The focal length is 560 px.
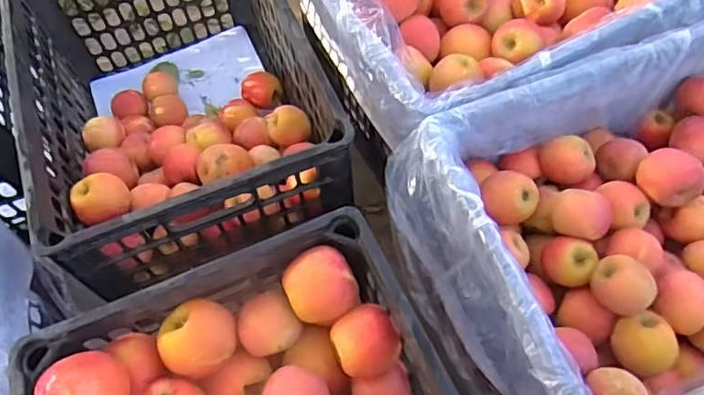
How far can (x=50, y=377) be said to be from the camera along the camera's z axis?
472mm

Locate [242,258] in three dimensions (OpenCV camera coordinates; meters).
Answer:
(-0.106, 0.058, 0.534)

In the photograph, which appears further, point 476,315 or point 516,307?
point 476,315

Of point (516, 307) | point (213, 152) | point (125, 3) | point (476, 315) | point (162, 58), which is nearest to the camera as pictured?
point (516, 307)

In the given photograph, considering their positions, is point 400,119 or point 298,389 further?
point 400,119

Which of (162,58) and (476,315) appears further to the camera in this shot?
(162,58)

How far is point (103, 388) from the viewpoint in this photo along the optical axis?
0.49m

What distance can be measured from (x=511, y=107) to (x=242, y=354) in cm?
37.6

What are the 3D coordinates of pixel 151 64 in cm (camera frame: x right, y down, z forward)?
(-36.8, -24.3, 98.9)

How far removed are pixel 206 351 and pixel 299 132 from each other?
349mm

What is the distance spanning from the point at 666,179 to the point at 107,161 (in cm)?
67.4

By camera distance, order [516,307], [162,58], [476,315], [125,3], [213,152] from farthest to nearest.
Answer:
[162,58] → [125,3] → [213,152] → [476,315] → [516,307]

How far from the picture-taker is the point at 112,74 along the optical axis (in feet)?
3.20

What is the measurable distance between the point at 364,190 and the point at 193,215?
310 mm

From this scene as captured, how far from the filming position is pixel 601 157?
0.67 m

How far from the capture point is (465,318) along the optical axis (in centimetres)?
60.4

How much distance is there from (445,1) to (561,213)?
0.35 meters

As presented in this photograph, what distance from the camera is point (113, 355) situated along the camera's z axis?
20.16 inches

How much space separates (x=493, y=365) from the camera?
581mm

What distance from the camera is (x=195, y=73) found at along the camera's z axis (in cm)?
97.5

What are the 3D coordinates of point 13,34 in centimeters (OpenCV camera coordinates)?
(-43.7, -21.0, 68.4)

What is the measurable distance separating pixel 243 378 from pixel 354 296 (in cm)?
13.4

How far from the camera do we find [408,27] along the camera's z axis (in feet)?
2.53
